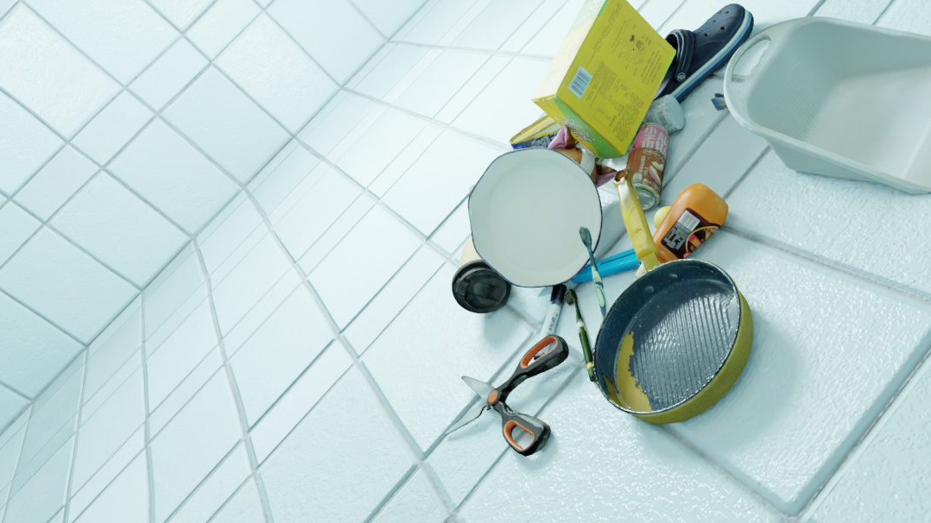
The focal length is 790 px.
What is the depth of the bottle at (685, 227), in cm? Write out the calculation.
Opposite edges: (658, 259), (724, 200)
Actual span across the view ≈ 11.5 cm
Apparent span = √((724 - 658)² + (259 - 200)²) = 89 px
Depth = focal length × actual span / apparent span = 790 × 11.5 / 89 = 102.1 cm
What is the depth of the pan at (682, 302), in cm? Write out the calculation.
Opposite edges: (629, 176), (600, 389)
Actual span across the view ≈ 25.9 cm
Apparent span = √((629 - 600)² + (389 - 176)²) = 215 px
Depth = focal length × actual span / apparent span = 790 × 25.9 / 215 = 95.2 cm
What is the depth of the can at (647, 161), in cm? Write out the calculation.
Opposite edges: (657, 124), (642, 209)
Actual span across the view ≈ 13.0 cm
Apparent span = √((657 - 642)² + (209 - 124)²) = 86 px
Depth = focal length × actual span / apparent span = 790 × 13.0 / 86 = 119.4 cm
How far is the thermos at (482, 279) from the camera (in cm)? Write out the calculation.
Opposite edges: (461, 252), (506, 302)
Actual span across the view ≈ 10.8 cm
Apparent span = √((506 - 461)² + (302 - 252)²) = 67 px
Depth = focal length × actual span / apparent span = 790 × 10.8 / 67 = 127.3 cm
